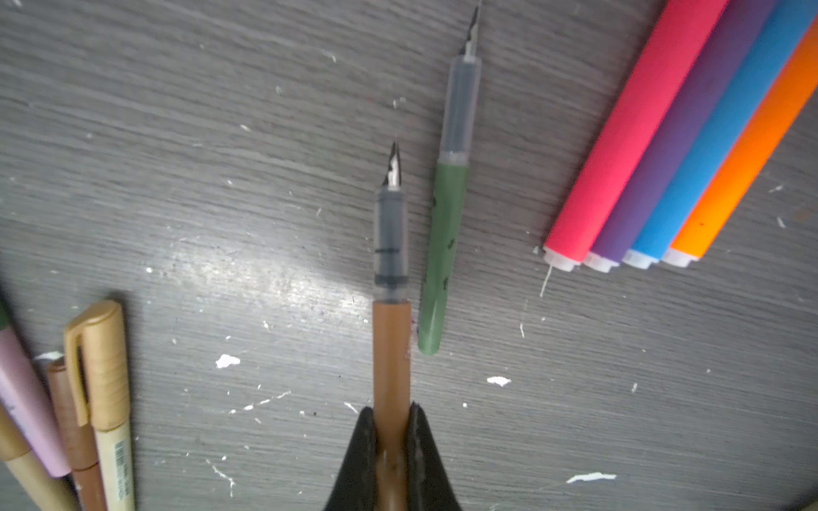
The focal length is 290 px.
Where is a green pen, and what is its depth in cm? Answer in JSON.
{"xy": [464, 73], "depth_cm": 9.4}
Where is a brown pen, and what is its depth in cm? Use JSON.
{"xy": [78, 435], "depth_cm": 13.1}
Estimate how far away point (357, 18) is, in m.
0.093
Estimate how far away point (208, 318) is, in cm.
12.7
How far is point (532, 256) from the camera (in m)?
0.128
